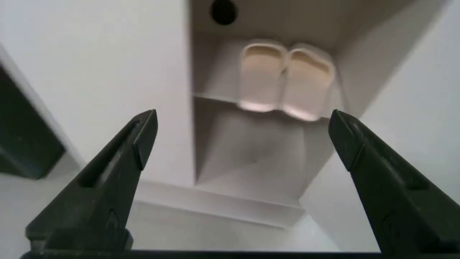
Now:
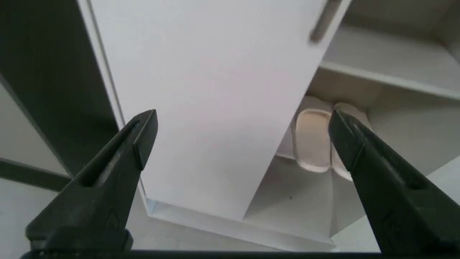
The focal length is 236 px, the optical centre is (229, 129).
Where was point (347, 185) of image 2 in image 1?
[316, 141]
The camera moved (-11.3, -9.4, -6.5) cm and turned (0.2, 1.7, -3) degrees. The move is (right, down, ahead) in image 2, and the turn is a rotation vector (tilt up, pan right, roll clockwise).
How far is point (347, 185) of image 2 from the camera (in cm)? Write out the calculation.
In image 1: (316, 141)
Lens distortion: small
Without the rotation = (316, 141) rotated by (-0.2, -1.7, 3) degrees = (307, 146)
Disparity in x = 307 - 347 = -40 px
Pixels from centre = 307 - 229 = 78 px
Depth = (focal length × move right - pixels from centre × move ahead) / disparity = (236 × (-11.3) - 78 × (-6.5)) / (-40) = (-2666.8 - (-507)) / (-40) = -2159.8 / (-40) = 54.0 cm
